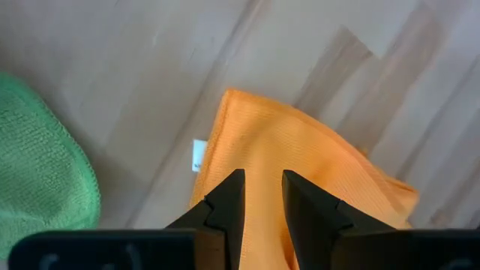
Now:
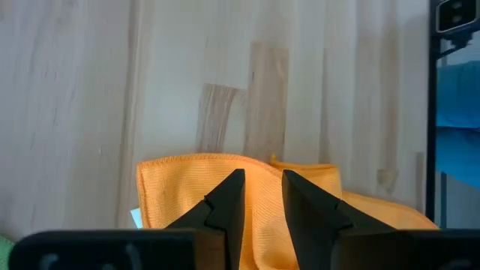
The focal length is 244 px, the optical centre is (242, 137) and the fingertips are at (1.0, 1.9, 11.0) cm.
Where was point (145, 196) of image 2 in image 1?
[220, 133]
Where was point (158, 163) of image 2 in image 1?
[251, 100]
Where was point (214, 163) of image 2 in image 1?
[305, 129]
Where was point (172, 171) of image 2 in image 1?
[260, 116]
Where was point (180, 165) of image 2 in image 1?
[271, 113]
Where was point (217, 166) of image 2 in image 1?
[307, 133]
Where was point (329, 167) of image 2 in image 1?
[411, 190]
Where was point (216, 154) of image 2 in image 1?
[312, 118]
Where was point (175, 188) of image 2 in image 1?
[253, 138]
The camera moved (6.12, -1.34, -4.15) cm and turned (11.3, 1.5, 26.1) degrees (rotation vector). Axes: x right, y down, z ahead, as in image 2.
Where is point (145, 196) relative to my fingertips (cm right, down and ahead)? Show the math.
Match in image 1: (220, 133)
Lens distortion: small
With the camera's turn undone = (220, 133) rotated by (-11.3, -1.5, -26.1) degrees = (225, 192)
Shift in x = 225 - 145 = 80 px
Pixels from centre = 225 - 242 = -17 px
Depth = (focal length × move right - pixels from centre × move ahead) / shift = (244 × 6.12 - (-17) × (-4.15)) / 80 = (1493.28 - 70.55) / 80 = 1422.73 / 80 = 17.8 cm
Right of the camera = (x - centre x) × depth / focal length = (145 - 242) × 17.8 / 244 = -7.1 cm
Down from the camera = (y - centre y) × depth / focal length = (196 - 137) × 17.8 / 244 = 4.3 cm
From the fingertips = (right, down, depth) - fingertips = (-7.1, 4.3, 17.8) - (1.0, 1.9, 11.0) = (-8.1, 2.4, 6.8) cm
Between the fingers? no
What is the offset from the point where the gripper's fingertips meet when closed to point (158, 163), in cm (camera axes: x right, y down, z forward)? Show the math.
Match in image 1: (251, 100)
Lens distortion: small
With the camera's turn undone = (251, 100) rotated by (-11.3, -1.5, -26.1) degrees = (238, 148)
Shift in x = 238 - 158 = 80 px
Pixels from centre = 238 - 242 = -4 px
Depth = (focal length × move right - pixels from centre × move ahead) / shift = (244 × 6.12 - (-4) × (-4.15)) / 80 = (1493.28 - 16.6) / 80 = 1476.68 / 80 = 18.5 cm
Right of the camera = (x - centre x) × depth / focal length = (158 - 242) × 18.5 / 244 = -6.4 cm
Down from the camera = (y - centre y) × depth / focal length = (163 - 137) × 18.5 / 244 = 2.0 cm
From the fingertips = (right, down, depth) - fingertips = (-6.4, 2.0, 18.5) - (1.0, 1.9, 11.0) = (-7.4, 0.1, 7.5) cm
Between the fingers? no
